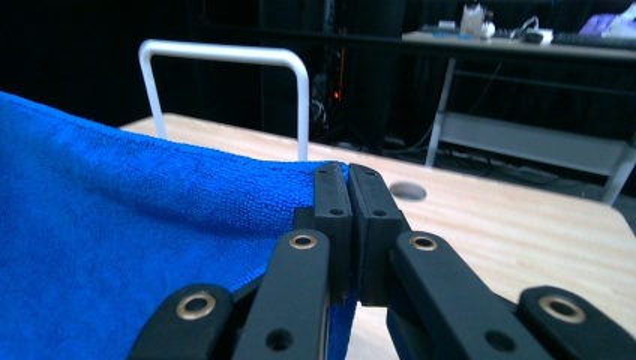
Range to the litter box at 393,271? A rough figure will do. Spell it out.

Not in this picture

Would you say the cloth at 198,204 or point 597,23 is farther from the camera?

Point 597,23

